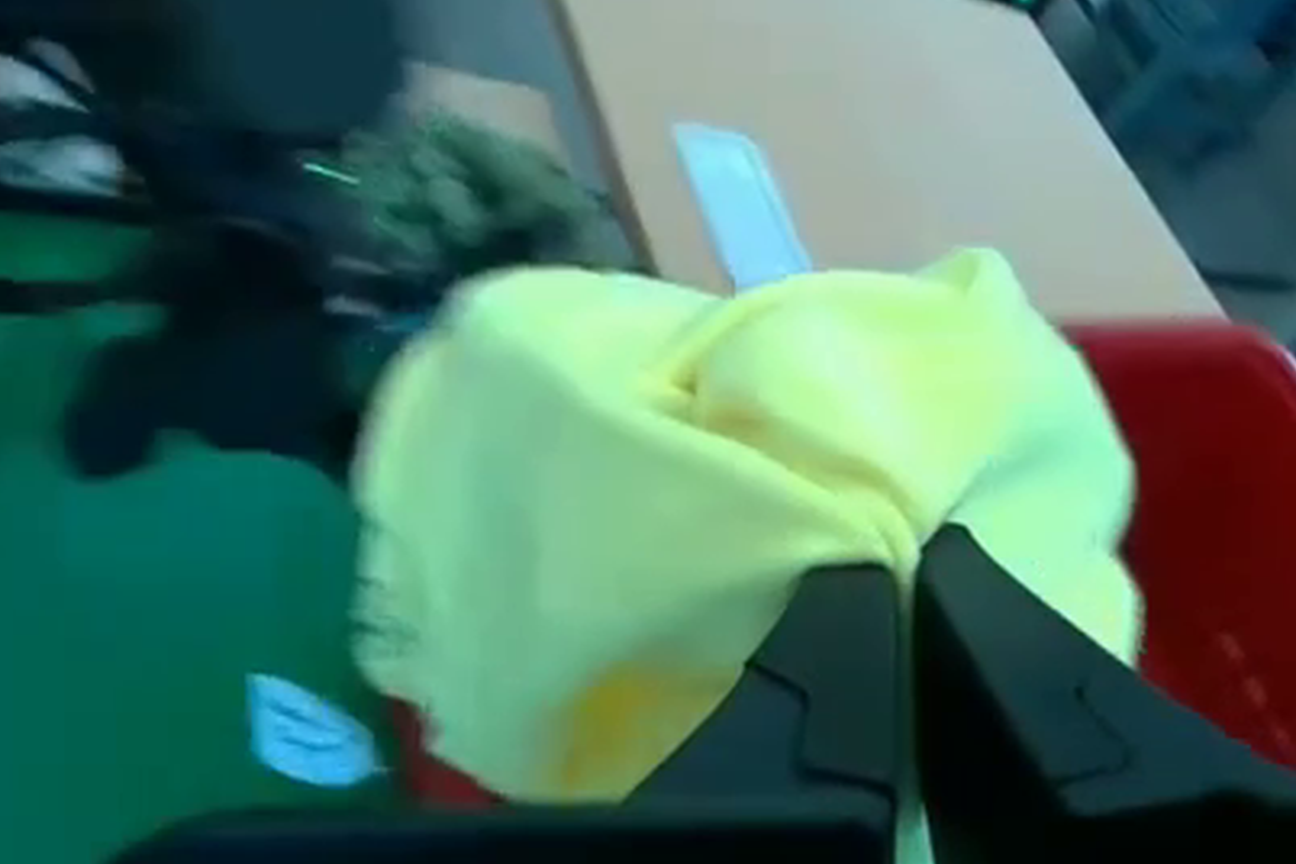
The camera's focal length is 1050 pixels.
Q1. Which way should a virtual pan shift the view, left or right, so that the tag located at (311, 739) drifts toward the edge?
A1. right

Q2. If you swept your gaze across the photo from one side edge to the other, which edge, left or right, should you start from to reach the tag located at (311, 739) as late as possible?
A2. right

